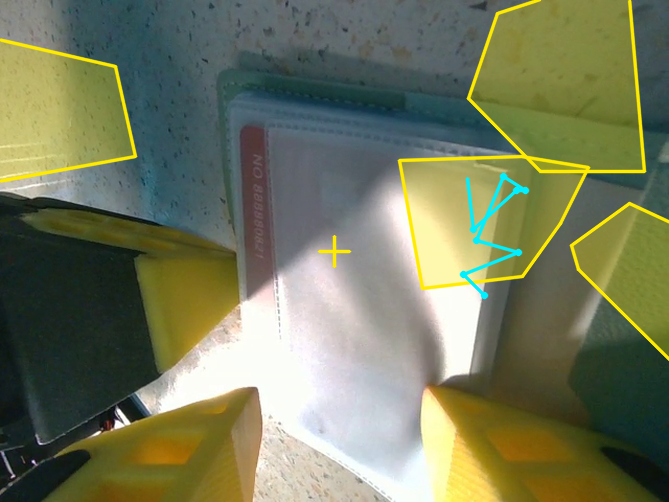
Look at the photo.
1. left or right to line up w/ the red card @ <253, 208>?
left
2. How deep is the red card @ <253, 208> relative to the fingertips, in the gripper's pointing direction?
3.3 centimetres
